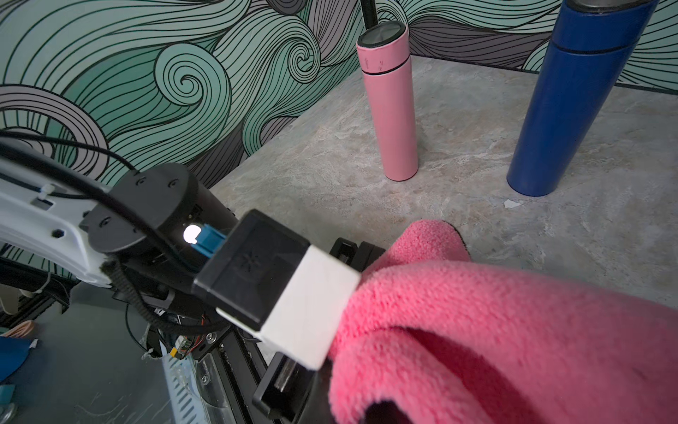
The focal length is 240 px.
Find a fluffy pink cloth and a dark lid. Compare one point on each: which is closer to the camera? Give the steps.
Fluffy pink cloth: pixel (469, 342), depth: about 5.9 cm
Dark lid: pixel (389, 30), depth: about 28.9 cm
Compare the depths: 5.9 < 28.9
Answer: fluffy pink cloth
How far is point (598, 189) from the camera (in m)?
0.34
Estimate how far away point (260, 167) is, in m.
0.60
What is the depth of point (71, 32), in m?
0.40
